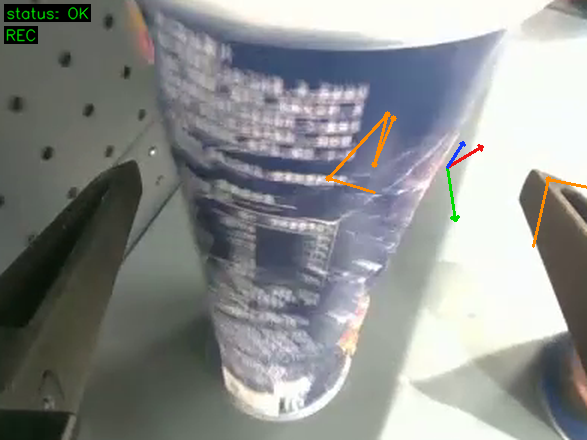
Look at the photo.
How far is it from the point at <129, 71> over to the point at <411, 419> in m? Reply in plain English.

approx 0.19 meters

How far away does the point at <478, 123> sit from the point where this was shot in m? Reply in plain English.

Around 0.33 meters.

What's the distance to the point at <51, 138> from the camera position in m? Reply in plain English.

Around 0.18 meters.

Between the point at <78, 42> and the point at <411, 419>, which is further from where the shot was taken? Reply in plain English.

The point at <411, 419> lies farther out.

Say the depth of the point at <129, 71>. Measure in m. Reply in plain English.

I'd estimate 0.21 meters.

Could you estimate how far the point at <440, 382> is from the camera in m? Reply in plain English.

Roughly 0.23 meters.

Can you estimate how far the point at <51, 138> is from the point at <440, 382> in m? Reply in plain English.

Roughly 0.20 meters in a straight line.

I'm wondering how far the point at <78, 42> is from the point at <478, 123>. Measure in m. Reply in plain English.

Somewhere around 0.26 meters.

